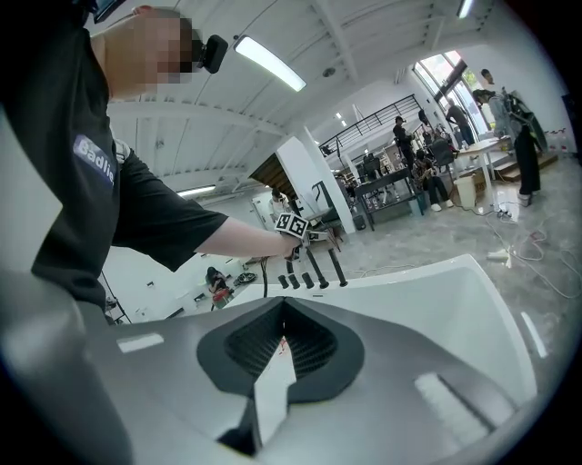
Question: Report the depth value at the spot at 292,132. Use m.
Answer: 2.80

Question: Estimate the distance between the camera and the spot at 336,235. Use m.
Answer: 3.14

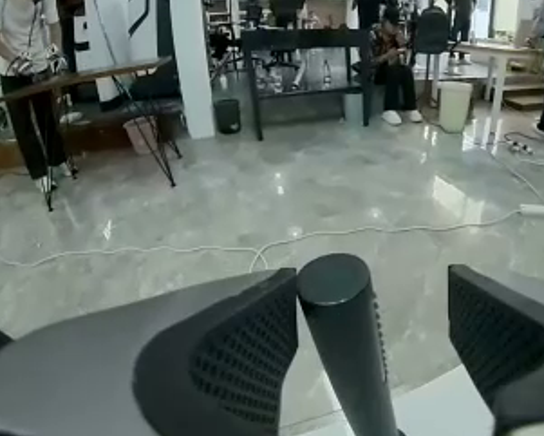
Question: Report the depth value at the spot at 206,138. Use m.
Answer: 2.45

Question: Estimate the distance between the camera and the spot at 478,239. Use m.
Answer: 0.99

